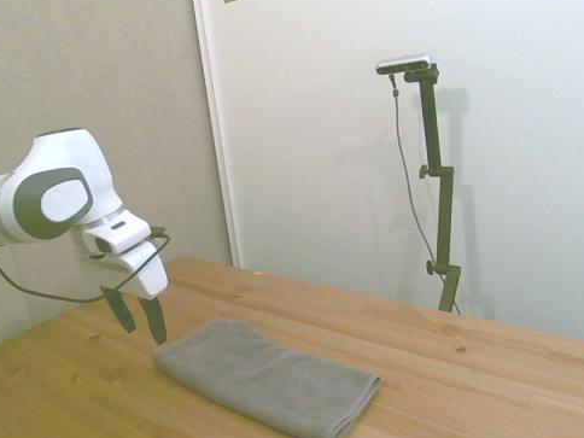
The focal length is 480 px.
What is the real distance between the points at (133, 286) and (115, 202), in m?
0.127
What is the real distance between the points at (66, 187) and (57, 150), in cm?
6.2
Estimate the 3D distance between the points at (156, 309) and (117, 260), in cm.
9.8
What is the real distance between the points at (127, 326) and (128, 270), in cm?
16.3
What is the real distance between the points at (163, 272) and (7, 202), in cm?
22.4
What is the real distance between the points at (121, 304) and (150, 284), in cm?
15.5
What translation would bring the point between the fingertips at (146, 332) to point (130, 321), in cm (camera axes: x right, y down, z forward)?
-3.2, -1.2, 2.5
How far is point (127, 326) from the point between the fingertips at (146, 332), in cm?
4.2
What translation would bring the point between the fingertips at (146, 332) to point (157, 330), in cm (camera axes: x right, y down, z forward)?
2.7, -1.6, -4.4
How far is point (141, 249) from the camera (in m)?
0.675
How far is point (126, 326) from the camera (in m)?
0.804
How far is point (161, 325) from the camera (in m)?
0.746
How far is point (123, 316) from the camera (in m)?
0.801
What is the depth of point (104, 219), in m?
0.687
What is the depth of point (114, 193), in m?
0.707
